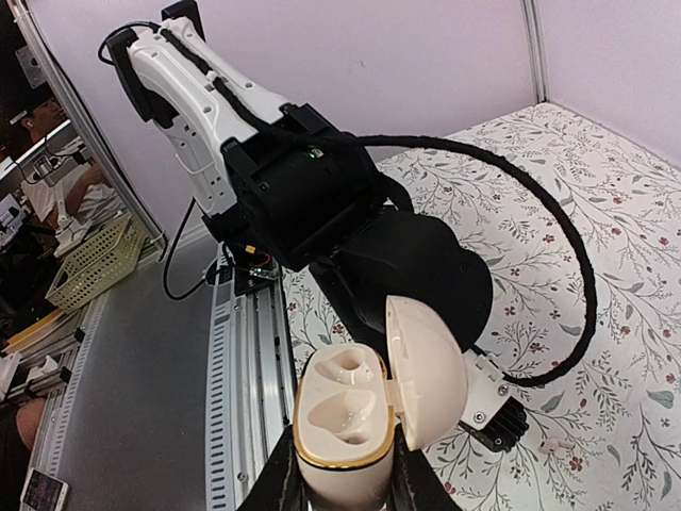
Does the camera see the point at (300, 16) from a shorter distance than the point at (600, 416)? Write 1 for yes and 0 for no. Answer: 0
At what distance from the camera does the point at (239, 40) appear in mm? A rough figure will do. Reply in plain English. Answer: The camera sees the point at (239, 40) at a depth of 607mm.
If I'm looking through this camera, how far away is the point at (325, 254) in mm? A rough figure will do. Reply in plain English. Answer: The camera sees the point at (325, 254) at a depth of 210mm.
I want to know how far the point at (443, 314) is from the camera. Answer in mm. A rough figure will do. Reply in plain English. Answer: The scene depth at the point at (443, 314) is 166mm.
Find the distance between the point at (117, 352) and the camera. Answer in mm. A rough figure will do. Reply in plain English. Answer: In camera coordinates, the point at (117, 352) has a depth of 583mm.
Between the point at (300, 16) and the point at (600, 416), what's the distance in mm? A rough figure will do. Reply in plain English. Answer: Going straight from the point at (300, 16) to the point at (600, 416) covers 779mm.
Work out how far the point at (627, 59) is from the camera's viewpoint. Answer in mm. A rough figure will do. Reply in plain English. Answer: The point at (627, 59) lies at roughly 461mm from the camera.
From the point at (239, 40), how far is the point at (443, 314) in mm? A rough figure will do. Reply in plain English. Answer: A string stretched from the point at (239, 40) to the point at (443, 314) would measure 672mm.
